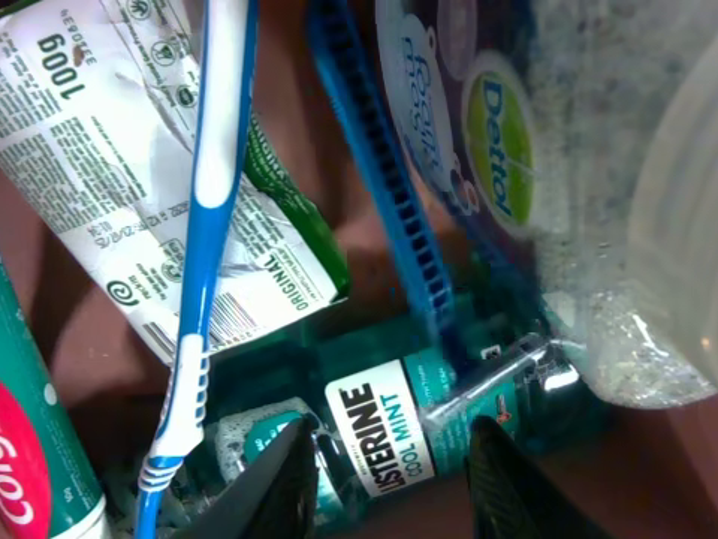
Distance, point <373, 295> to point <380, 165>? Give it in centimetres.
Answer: About 5.6 centimetres.
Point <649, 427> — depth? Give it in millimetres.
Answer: About 155 millimetres.
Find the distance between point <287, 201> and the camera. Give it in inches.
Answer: About 4.8 inches.
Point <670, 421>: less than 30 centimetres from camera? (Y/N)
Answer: Y.
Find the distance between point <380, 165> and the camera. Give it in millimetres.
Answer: About 124 millimetres.
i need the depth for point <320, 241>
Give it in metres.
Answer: About 0.126 metres.
